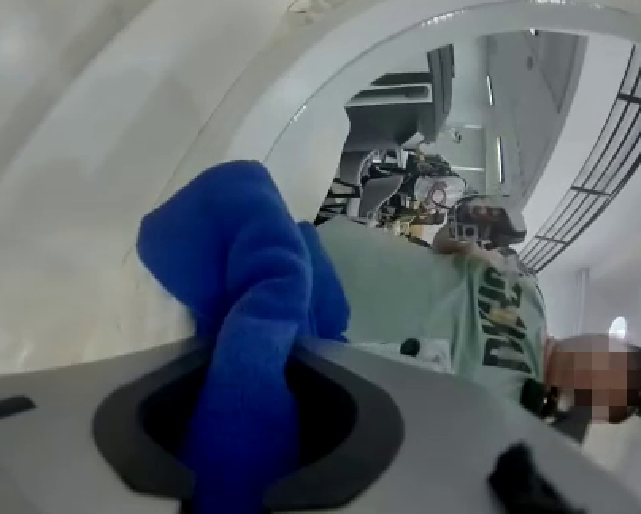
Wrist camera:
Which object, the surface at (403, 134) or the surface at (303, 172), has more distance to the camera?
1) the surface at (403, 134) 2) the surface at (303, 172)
1
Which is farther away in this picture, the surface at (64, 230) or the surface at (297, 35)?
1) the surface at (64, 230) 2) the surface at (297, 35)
2
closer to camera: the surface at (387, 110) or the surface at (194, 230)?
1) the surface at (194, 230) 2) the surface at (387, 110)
1
